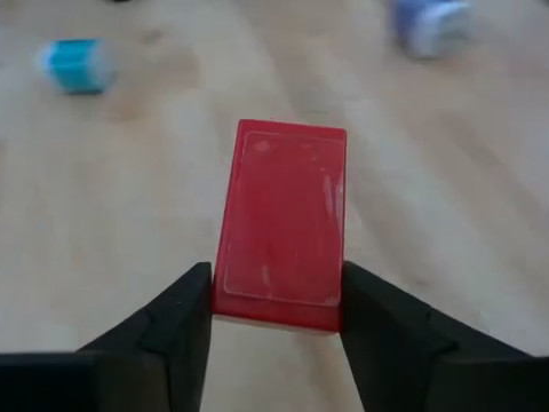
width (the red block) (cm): 3.3
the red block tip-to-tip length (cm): 5.9
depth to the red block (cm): 10.1
